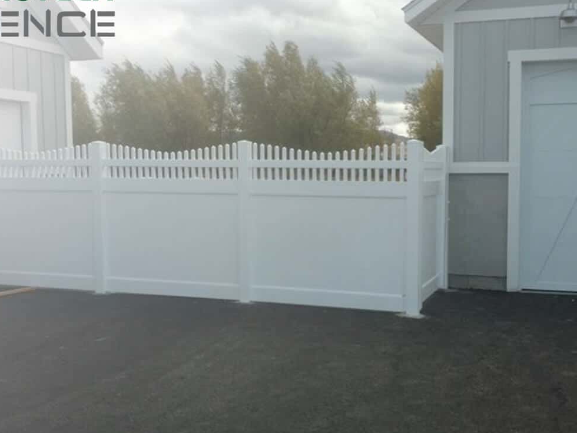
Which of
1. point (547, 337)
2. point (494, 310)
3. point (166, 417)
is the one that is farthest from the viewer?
point (494, 310)

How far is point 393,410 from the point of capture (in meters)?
4.41

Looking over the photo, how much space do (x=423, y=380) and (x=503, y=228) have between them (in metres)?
4.08

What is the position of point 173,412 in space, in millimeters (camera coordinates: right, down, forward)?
(-728, 1243, 4446)

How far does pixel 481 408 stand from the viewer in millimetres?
4426

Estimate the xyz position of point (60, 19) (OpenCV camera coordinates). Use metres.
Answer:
(-3.46, -2.99, 10.85)

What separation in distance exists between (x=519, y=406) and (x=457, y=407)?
405 millimetres

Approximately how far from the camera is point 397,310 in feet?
23.7

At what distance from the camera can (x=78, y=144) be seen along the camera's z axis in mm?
43385

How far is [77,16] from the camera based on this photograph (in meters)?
10.9

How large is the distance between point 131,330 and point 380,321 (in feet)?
7.87

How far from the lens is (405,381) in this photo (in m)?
5.00

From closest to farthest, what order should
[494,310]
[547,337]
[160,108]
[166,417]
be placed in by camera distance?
[166,417]
[547,337]
[494,310]
[160,108]

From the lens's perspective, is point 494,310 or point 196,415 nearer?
point 196,415

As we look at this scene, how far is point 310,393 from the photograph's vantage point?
4.76 m

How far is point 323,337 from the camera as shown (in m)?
6.26

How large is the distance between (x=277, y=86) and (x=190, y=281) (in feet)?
112

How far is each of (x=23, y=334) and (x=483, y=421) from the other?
4.34 meters

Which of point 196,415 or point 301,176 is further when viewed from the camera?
point 301,176

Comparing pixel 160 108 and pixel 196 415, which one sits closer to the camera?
pixel 196 415

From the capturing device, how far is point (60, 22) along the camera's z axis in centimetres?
1088

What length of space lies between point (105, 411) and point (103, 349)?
5.23 feet

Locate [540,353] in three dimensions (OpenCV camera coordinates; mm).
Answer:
(2089, 1135, 5717)
